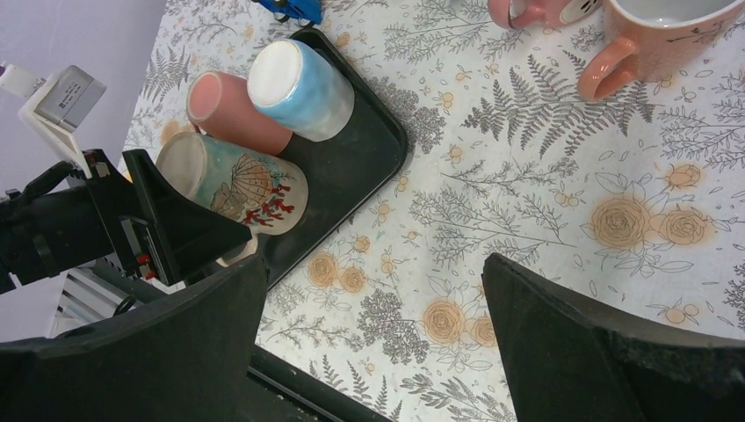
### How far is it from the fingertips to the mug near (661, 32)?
About 9 inches

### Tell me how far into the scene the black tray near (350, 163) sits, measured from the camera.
About 17 inches

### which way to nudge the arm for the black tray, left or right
Left

